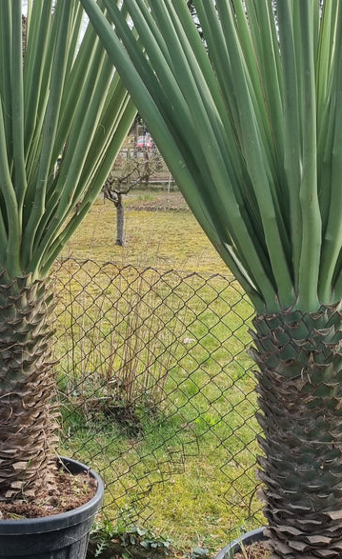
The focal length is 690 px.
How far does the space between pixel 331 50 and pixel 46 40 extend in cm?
91

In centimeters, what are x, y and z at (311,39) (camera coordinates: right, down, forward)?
(29, -49, 141)

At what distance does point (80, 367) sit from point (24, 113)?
9.01 feet

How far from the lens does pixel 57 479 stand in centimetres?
259

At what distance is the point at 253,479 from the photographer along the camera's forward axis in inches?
144

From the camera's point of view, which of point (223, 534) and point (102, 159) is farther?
point (223, 534)

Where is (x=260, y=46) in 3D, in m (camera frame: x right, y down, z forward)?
(0.21, -0.56, 1.63)

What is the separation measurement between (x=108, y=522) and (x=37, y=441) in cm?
89

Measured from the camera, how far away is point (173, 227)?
11.4 meters

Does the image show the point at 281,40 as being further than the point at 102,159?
No

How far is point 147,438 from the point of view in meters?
4.11

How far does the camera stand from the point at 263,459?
175 centimetres

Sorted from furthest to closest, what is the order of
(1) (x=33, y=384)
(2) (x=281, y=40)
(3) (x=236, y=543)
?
(1) (x=33, y=384) > (3) (x=236, y=543) > (2) (x=281, y=40)

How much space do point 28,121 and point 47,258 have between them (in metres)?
0.48

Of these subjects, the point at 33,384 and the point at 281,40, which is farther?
the point at 33,384

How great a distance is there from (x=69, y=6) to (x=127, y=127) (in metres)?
0.52

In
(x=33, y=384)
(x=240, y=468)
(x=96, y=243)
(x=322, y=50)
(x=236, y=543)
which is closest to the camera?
(x=322, y=50)

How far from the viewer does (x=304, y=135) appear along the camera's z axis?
1.42 metres

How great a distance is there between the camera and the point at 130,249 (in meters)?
9.61

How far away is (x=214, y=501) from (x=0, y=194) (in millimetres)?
2003

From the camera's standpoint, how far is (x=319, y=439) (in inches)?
65.0

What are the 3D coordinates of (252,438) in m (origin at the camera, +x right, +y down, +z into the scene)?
(0.46, 0.90, 3.99)

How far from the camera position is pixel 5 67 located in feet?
6.91
